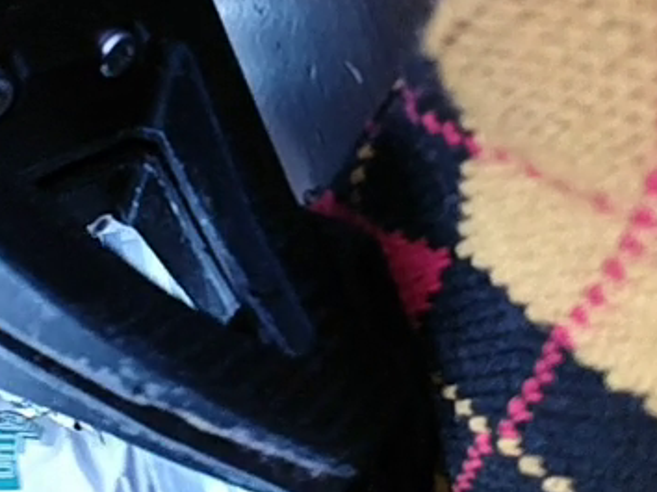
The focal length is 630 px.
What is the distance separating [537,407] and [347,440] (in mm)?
23

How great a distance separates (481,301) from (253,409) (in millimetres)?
26

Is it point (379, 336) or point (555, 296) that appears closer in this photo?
point (555, 296)

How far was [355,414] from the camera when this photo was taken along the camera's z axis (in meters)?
0.072

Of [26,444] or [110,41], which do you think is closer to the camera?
[110,41]

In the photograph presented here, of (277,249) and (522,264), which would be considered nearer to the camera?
(522,264)

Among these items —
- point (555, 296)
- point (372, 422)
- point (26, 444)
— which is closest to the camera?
point (555, 296)

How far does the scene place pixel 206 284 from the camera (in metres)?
0.094

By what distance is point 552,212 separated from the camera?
55 millimetres

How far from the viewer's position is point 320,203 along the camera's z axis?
90 mm

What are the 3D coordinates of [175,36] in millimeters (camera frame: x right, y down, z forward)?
(-23, -30, 86)

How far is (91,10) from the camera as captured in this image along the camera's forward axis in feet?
0.258

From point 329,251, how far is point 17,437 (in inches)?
45.33

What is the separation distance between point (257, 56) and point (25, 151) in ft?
0.219

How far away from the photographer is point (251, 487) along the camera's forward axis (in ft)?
0.234

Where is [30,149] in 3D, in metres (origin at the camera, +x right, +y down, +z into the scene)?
(-0.039, -0.012, 0.076)

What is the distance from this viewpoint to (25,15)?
7.0 centimetres

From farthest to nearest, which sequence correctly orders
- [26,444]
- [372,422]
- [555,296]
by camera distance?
[26,444], [372,422], [555,296]

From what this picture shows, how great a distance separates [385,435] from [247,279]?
27mm

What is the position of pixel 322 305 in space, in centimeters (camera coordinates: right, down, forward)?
(-0.1, 0.7, 7.8)

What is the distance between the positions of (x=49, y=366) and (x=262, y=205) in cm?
3.4

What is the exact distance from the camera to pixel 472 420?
0.064 metres

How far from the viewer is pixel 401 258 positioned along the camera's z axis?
2.97 inches
